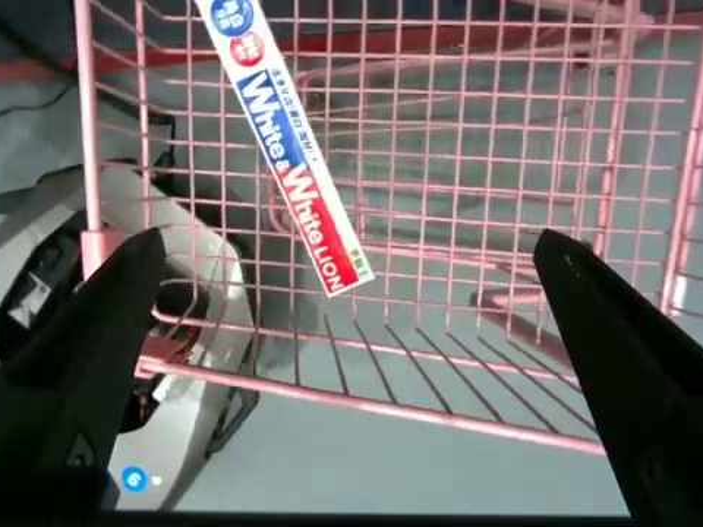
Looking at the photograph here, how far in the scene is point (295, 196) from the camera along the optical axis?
0.308 metres

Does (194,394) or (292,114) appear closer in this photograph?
(292,114)

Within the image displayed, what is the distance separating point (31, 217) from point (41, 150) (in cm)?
28.7

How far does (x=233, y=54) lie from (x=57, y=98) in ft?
2.699

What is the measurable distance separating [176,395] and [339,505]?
18.67 inches

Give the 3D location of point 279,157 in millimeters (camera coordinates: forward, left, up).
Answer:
(302, 46, 67)

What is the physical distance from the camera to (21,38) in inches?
30.13

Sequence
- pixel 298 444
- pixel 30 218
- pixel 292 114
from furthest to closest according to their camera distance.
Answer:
pixel 298 444, pixel 30 218, pixel 292 114

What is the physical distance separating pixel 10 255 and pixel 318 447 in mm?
665

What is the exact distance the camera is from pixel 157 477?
778mm

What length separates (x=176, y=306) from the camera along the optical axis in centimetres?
76.3

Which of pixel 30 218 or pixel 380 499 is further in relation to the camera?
pixel 380 499

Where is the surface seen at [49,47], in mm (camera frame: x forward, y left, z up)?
(776, 519, 372)

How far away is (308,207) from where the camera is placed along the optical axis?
1.018 ft

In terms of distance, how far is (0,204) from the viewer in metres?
0.764

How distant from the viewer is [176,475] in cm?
77.4

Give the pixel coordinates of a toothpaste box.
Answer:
(289,147)

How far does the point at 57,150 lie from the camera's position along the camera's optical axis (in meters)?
0.933
